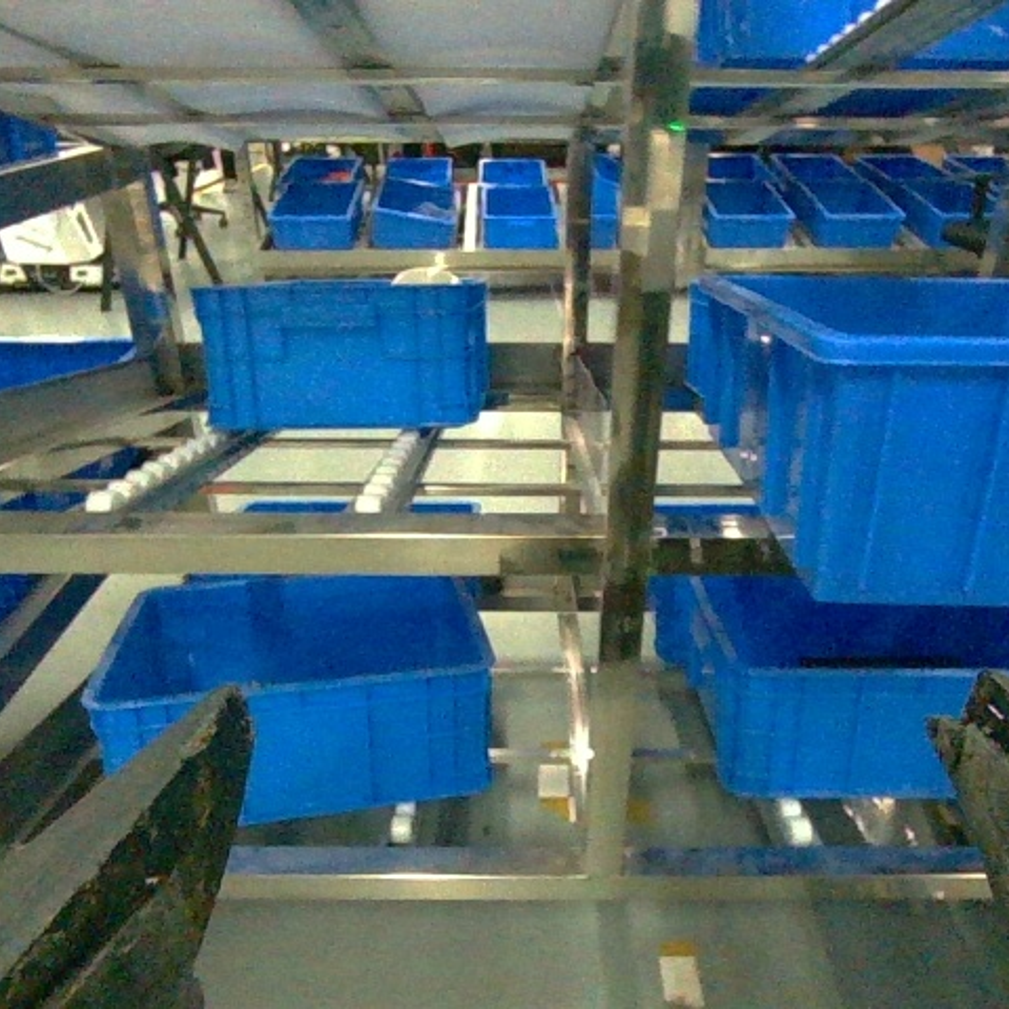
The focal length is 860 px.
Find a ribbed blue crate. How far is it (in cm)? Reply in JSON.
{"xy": [343, 734], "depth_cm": 90.5}
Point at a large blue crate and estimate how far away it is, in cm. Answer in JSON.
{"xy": [820, 692], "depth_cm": 93.6}
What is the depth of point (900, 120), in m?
1.046
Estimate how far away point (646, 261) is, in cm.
57.3
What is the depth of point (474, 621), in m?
1.034
